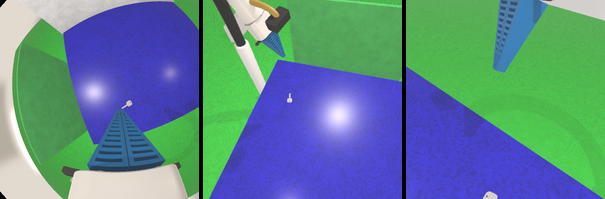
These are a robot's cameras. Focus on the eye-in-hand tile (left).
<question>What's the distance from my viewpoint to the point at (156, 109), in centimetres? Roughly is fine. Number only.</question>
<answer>35</answer>
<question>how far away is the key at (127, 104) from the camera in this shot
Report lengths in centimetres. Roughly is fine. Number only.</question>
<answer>39</answer>
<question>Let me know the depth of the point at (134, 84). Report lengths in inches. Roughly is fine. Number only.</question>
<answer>15</answer>
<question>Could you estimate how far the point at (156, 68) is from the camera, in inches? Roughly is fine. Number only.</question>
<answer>13</answer>
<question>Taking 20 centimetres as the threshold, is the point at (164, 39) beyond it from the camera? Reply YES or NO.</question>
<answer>YES.</answer>
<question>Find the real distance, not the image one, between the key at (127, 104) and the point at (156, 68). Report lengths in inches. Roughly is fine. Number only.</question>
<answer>9</answer>
